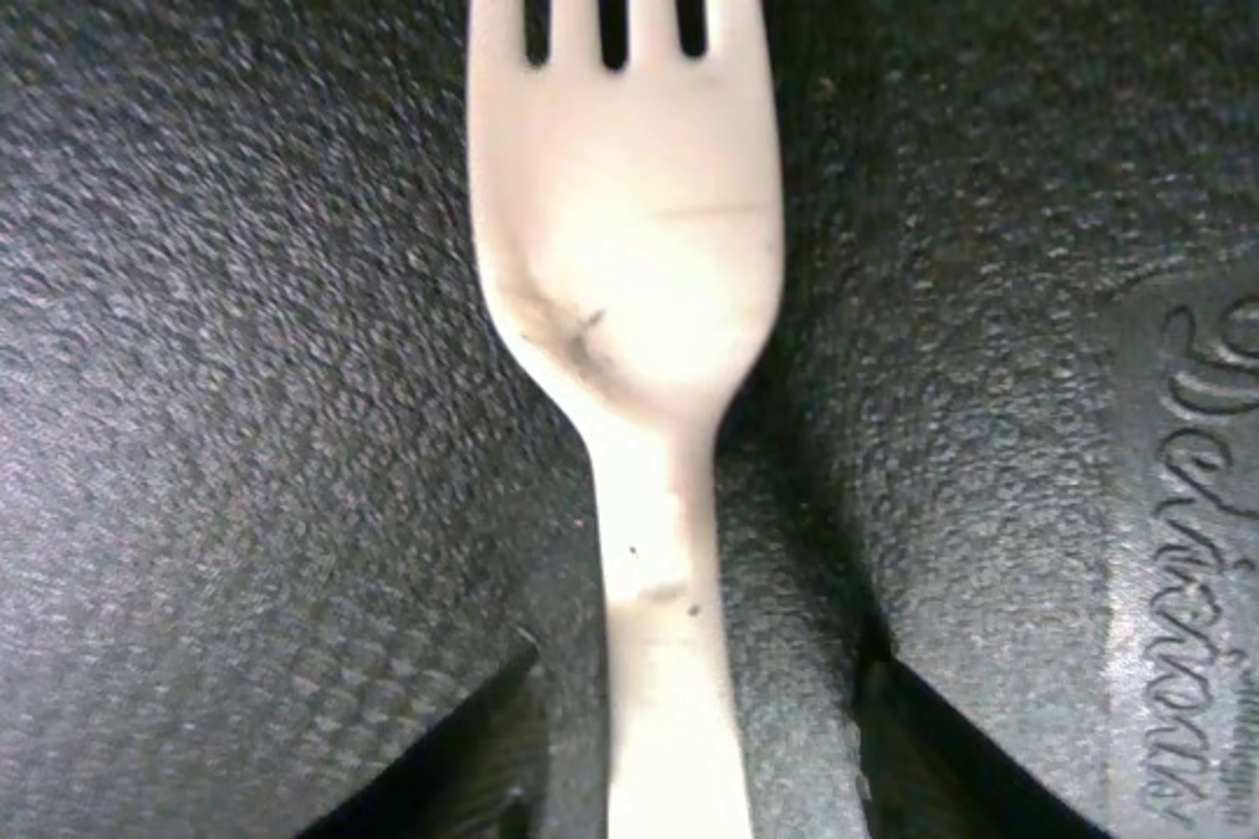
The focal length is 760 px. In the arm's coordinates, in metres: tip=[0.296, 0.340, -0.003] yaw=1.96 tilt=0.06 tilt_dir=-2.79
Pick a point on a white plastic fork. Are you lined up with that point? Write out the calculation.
White plastic fork: pixel (621, 159)
Spot straight below the gripper: (702, 694)
Error right in the picture ≈ -0.007 m
Error up in the picture ≈ 0.064 m
Picture right, in the arm's axes = (cos(yaw), sin(yaw)) = (cos(1.96), sin(1.96)) = (-0.379, 0.925)
Picture up, in the arm's axes = (-sin(yaw), cos(yaw)) = (-0.925, -0.379)
Move = error right * picture right + error up * picture up = -0.007 * (-0.379, 0.925) + 0.064 * (-0.925, -0.379) = (-0.057, -0.031) m
New position = tip + move = (0.296, 0.340) + (-0.057, -0.031) = (0.239, 0.309) m
Length of the move = sqrt((-0.057)^2 + (-0.031)^2) = 0.065 m
Lined up (within 0.02 m)? 0.065 >= 0.02, so no
